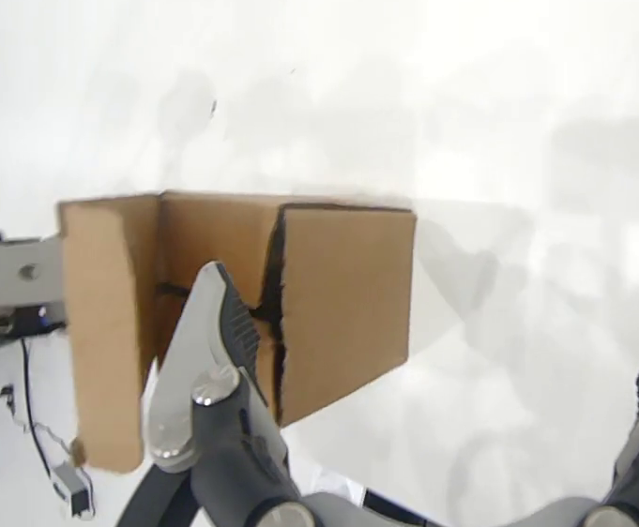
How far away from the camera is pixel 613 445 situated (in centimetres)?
15.9

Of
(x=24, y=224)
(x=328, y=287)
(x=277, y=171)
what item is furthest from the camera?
(x=24, y=224)

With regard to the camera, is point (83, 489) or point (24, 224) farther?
point (83, 489)

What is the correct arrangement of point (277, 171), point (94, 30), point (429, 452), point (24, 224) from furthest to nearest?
point (24, 224)
point (94, 30)
point (277, 171)
point (429, 452)

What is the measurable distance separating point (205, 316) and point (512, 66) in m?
0.16

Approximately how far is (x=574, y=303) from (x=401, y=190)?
0.323ft

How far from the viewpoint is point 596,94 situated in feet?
0.49

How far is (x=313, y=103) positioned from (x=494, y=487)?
220mm

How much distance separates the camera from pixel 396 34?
0.21 m

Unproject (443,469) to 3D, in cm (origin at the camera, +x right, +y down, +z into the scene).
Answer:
(6.2, 10.2, 21.9)

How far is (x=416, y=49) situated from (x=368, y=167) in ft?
0.21

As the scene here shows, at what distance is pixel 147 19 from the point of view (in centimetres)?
38.1

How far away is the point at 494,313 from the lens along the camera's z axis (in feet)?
0.62

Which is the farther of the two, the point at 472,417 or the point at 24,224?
the point at 24,224

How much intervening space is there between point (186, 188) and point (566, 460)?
299 mm

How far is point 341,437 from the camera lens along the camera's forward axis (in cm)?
26.5

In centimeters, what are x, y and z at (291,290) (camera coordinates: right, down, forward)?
(-0.7, 0.9, 15.5)

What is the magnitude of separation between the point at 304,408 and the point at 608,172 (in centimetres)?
14.4

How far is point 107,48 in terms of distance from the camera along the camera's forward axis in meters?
0.43

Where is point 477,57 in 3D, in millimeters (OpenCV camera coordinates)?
(70, -92, 185)

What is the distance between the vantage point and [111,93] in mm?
429

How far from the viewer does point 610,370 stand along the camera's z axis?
0.16m

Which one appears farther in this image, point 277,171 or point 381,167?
point 277,171
